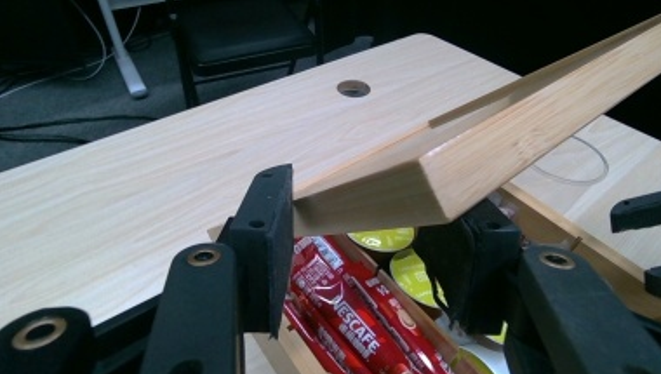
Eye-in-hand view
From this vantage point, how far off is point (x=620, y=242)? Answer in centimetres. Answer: 37.1 centimetres
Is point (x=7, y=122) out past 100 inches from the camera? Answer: no
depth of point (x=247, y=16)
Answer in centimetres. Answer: 123.8 centimetres
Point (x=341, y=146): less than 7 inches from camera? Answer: no
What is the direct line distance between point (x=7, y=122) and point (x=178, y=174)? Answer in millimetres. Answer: 1566 millimetres
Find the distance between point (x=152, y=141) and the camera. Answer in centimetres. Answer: 45.3 centimetres
